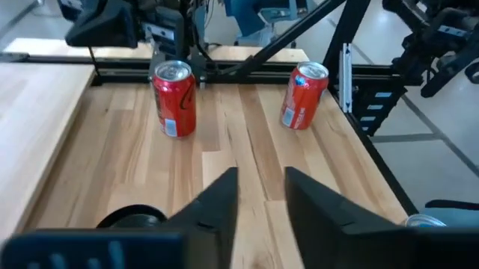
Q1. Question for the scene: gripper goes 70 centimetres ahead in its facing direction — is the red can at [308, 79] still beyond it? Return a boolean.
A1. false

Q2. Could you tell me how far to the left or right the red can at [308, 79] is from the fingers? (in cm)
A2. That's 10.0 centimetres to the right.

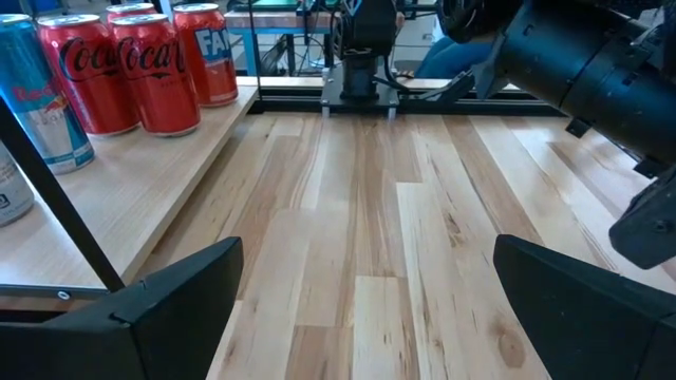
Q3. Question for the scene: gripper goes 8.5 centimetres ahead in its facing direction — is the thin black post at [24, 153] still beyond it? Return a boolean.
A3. false

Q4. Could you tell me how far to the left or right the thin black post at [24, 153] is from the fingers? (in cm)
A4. That's 15.6 centimetres to the left.

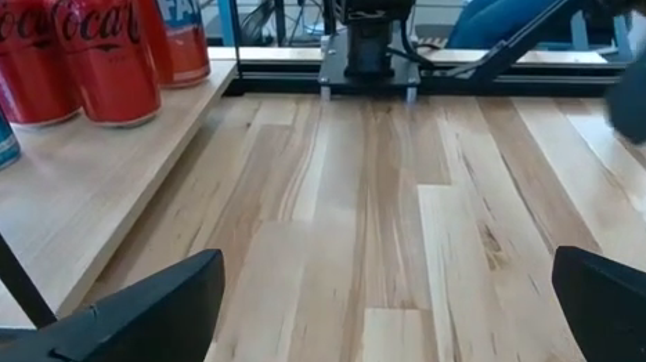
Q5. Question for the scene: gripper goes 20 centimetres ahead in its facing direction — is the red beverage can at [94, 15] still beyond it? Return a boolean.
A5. true

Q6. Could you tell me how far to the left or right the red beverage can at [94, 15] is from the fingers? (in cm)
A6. That's 20.9 centimetres to the left.

